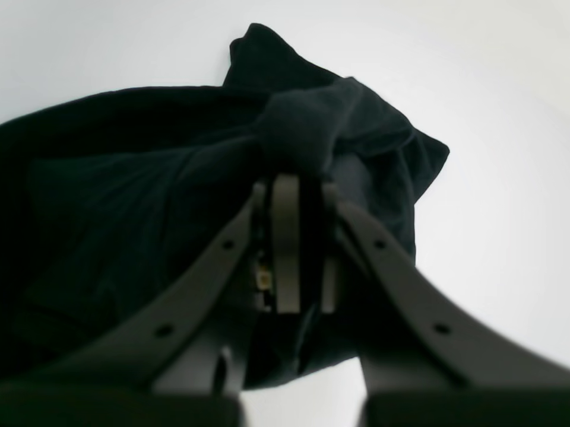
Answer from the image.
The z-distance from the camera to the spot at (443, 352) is 5 cm.
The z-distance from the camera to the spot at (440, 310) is 6 cm.
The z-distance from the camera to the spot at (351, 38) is 41 cm.
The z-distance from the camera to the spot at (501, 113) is 42 cm.
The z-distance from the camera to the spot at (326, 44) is 39 cm.
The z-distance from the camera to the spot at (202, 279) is 7 cm.
